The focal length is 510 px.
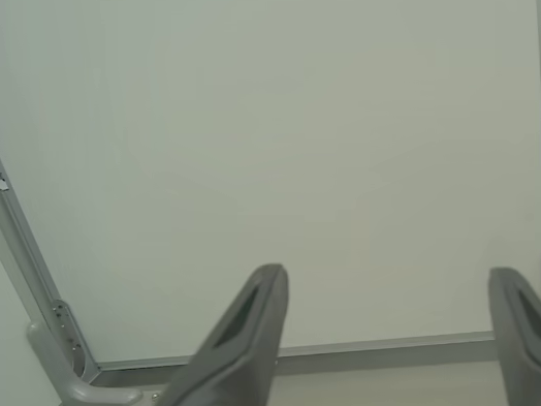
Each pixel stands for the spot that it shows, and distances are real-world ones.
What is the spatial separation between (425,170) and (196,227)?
42.1 cm

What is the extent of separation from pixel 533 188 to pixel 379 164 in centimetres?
24.9

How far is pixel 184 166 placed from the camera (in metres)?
0.915

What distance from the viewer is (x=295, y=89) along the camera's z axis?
0.814 metres

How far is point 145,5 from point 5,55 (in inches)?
10.68

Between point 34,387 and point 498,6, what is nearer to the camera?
point 498,6

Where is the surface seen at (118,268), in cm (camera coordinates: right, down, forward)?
(-28.5, 12.7, 102.7)

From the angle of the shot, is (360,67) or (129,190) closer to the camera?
(360,67)

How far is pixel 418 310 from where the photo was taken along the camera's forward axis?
0.869m

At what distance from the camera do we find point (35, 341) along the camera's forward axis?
3.144 ft

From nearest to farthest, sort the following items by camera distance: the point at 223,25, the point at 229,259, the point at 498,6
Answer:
the point at 498,6 → the point at 223,25 → the point at 229,259

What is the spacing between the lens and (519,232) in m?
0.770

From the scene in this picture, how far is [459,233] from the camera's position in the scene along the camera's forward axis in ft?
2.636

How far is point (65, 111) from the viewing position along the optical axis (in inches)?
37.19

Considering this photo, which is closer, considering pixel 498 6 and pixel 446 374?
pixel 498 6

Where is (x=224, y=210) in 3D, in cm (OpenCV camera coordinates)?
(-7.7, 1.5, 92.2)

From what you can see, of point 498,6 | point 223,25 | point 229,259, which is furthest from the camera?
point 229,259

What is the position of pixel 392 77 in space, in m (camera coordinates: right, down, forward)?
(0.186, -0.190, 0.763)

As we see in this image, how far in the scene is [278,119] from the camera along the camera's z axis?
2.751 feet

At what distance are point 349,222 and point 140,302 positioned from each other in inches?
17.89

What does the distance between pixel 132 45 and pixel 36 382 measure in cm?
61.0

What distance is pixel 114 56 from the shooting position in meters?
0.886

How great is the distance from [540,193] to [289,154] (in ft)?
1.351
